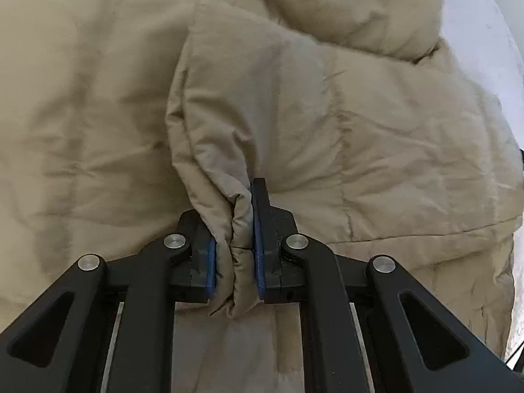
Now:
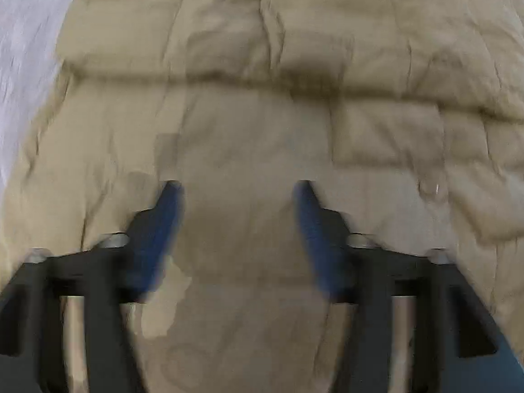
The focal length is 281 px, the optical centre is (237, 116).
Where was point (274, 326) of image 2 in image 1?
out of view
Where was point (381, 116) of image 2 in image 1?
hidden
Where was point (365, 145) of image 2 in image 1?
hidden
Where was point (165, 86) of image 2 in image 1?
hidden
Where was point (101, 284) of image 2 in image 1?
on the gripper
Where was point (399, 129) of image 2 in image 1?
hidden
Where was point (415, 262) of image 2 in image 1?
on the gripper
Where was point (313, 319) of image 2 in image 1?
out of view
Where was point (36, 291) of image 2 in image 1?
on the gripper
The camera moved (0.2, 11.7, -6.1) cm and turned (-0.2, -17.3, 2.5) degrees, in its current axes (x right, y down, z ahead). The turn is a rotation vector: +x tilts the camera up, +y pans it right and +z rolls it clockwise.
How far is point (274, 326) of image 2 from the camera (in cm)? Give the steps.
Match in image 1: out of view, so can't triangulate
Estimated depth ≈ 12.2 cm
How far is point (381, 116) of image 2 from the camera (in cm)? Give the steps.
Match in image 1: hidden, so can't triangulate
Estimated depth ≈ 17.6 cm
